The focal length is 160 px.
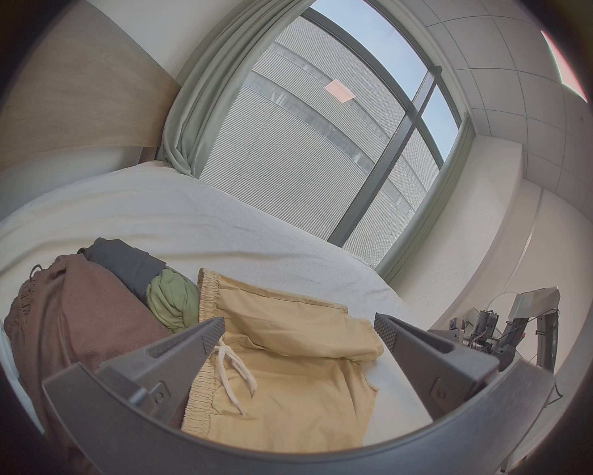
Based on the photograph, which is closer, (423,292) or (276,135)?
(276,135)

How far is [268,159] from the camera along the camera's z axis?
1095 mm

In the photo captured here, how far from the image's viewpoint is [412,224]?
1.580 meters

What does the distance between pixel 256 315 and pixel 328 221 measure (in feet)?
4.470

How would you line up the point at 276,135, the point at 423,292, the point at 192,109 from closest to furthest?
the point at 192,109, the point at 276,135, the point at 423,292

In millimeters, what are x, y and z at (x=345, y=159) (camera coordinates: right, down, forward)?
(426, -675, 1275)

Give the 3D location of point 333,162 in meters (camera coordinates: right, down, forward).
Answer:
(0.314, -0.631, 1.256)

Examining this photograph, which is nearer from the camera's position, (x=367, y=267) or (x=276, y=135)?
(x=276, y=135)

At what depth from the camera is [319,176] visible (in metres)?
1.283

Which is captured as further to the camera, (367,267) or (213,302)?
(367,267)

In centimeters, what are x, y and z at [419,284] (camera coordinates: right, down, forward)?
(151.0, 57.7, 162.0)

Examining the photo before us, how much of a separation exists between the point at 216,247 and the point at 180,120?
0.805 meters

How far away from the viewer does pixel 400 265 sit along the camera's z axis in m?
1.781

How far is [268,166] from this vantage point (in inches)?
44.08

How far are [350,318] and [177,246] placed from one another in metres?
0.547

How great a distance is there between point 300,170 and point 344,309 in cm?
105.2

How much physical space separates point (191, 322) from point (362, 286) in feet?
2.855

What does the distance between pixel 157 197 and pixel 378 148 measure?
170.3 cm

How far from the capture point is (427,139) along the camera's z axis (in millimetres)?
1322

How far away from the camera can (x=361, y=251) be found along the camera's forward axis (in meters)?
1.660

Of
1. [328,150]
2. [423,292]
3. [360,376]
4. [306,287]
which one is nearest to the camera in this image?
[360,376]

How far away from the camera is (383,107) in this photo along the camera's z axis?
112.9cm

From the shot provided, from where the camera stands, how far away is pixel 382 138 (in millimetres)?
1274
